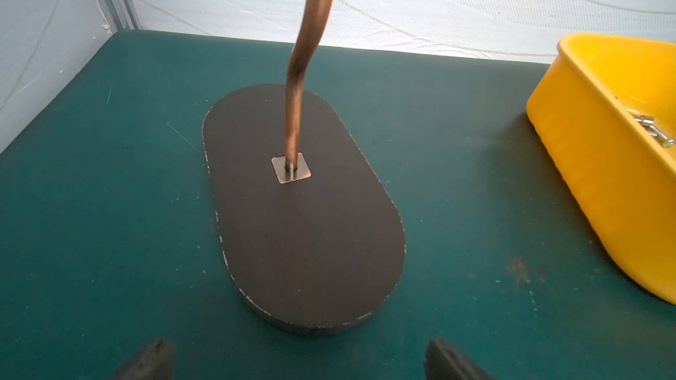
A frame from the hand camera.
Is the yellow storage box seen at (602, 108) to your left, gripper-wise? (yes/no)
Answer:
no
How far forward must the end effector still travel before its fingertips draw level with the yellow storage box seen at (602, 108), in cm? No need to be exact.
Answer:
14 centimetres
